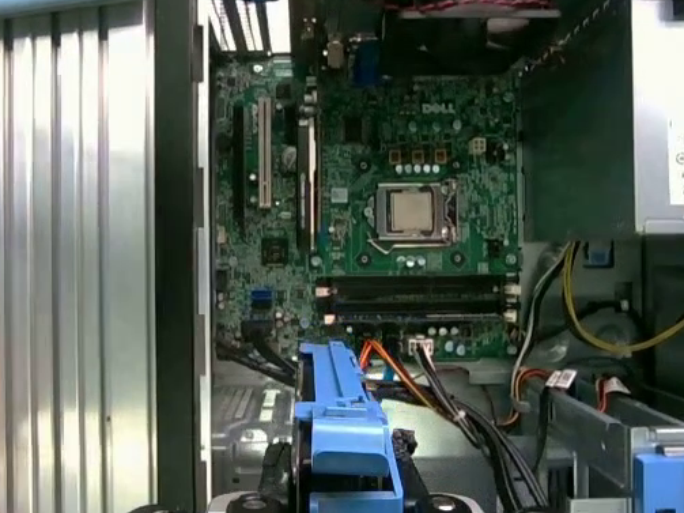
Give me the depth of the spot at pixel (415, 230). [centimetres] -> 42.9
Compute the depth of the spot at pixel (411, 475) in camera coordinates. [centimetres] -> 13.3
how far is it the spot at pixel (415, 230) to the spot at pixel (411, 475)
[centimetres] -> 30.8
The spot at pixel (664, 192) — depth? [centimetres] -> 30.3
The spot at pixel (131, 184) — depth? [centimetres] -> 43.6
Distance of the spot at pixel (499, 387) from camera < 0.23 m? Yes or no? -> No
